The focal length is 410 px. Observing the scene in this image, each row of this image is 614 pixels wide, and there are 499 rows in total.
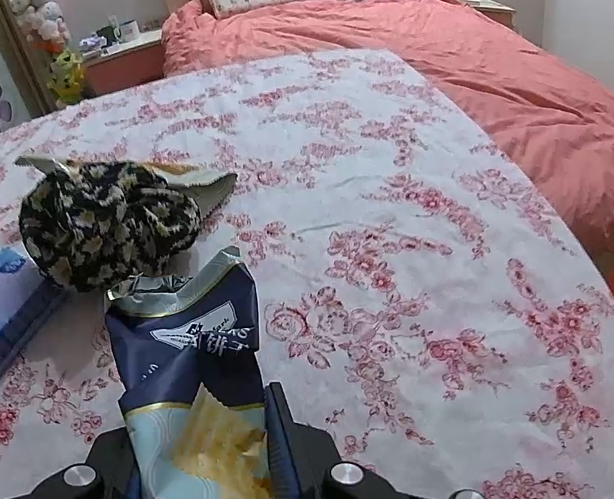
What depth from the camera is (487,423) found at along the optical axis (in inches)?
5.01

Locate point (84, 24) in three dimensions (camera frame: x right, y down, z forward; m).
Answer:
(-1.095, -1.250, 1.742)

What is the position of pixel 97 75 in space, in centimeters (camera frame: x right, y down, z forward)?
(-95.4, -87.1, 168.4)

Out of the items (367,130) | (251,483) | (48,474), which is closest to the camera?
(251,483)

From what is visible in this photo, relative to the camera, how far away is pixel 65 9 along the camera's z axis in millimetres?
1652

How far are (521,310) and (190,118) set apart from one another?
26.8 centimetres

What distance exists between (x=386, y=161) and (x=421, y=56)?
1.093 m

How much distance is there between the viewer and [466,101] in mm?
890

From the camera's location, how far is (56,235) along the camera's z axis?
14.9 cm

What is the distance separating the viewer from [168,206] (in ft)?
0.588

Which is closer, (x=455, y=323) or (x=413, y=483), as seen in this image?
(x=413, y=483)

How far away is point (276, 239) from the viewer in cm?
19.9

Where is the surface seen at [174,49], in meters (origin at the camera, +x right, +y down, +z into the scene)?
(-0.461, -0.775, 1.390)

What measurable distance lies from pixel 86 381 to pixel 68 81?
84.92 inches

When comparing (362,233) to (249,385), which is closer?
(249,385)

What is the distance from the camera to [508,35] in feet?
4.429

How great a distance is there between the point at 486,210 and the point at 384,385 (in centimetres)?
11.8

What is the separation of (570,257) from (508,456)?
11.2 cm

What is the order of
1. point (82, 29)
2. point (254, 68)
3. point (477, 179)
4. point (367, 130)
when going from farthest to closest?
point (82, 29) → point (254, 68) → point (367, 130) → point (477, 179)

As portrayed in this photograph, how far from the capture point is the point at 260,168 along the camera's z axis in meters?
0.245

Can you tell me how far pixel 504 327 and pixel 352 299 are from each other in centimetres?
6.6

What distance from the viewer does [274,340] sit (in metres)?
0.157
